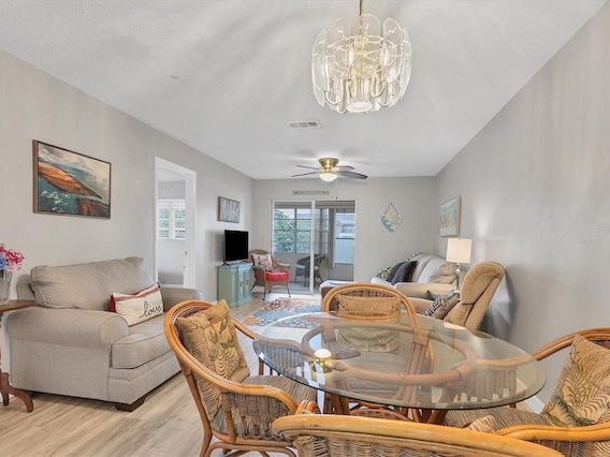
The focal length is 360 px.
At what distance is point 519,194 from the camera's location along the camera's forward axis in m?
3.06

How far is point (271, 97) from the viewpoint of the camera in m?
3.25

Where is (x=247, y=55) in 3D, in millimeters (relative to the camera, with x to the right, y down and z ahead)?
(-408, -1226, 2507)

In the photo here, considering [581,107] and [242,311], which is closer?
[581,107]

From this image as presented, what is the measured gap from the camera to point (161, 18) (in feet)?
6.89

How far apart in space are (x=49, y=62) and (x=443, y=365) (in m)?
3.36

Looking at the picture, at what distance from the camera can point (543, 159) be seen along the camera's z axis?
263 centimetres

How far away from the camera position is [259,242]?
8.01m

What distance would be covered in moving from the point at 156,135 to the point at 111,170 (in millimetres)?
946

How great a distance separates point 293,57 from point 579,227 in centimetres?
214

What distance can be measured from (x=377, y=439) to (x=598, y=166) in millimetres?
2133

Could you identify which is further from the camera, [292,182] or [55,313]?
[292,182]

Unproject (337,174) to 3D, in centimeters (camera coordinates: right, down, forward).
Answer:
(52, -87, 574)

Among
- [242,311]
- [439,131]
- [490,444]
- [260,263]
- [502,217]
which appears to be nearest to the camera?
[490,444]

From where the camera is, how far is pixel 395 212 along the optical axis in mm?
7451

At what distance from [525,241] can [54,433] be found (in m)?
3.59

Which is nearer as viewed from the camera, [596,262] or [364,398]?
[364,398]

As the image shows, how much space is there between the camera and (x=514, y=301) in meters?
3.07

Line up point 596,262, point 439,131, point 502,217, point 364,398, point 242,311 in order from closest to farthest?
1. point 364,398
2. point 596,262
3. point 502,217
4. point 439,131
5. point 242,311

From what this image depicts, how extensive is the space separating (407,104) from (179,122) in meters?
2.48

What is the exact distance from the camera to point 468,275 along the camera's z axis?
2910mm

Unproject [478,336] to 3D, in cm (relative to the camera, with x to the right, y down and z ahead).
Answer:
(103, 65, 217)

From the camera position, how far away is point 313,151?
5.34 m
